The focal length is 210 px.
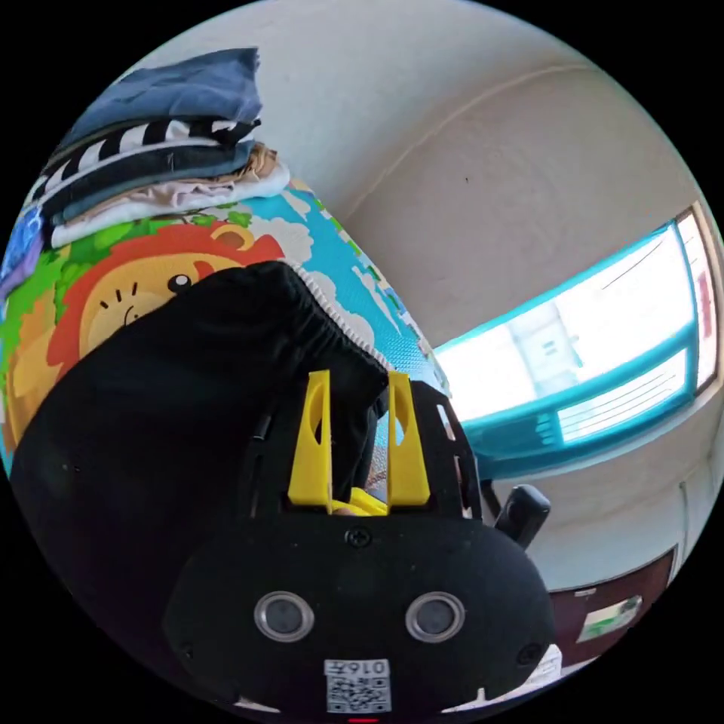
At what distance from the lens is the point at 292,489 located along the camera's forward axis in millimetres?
62

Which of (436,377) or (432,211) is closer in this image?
(436,377)

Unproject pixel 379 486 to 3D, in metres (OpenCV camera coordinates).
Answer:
(0.021, 0.151, 0.249)

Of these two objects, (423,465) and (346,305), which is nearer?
(423,465)

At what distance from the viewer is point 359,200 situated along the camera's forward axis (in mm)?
1047

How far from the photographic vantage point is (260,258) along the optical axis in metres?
0.272

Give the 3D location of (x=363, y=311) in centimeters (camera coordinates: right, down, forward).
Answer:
(0.1, -9.9, 35.9)

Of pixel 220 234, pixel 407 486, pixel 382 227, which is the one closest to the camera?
pixel 407 486

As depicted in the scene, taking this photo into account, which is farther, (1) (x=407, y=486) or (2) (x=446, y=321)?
(2) (x=446, y=321)

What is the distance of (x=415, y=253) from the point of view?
43.85 inches

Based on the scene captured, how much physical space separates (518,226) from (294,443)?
4.122 feet

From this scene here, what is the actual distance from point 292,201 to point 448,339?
1171 mm

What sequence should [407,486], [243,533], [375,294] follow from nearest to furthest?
[243,533]
[407,486]
[375,294]

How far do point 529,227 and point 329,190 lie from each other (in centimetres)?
101.3

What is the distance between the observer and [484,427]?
1654mm

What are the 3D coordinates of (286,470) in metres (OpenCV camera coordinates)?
(-0.027, 0.036, 0.068)

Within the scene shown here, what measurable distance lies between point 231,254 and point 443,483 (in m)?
0.349

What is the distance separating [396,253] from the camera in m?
1.170

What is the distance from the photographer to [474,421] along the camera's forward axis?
169.9cm

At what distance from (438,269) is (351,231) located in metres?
0.634

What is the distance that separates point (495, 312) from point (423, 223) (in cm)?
64.2

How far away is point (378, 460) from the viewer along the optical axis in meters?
0.261

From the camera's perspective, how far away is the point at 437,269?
3.599 feet
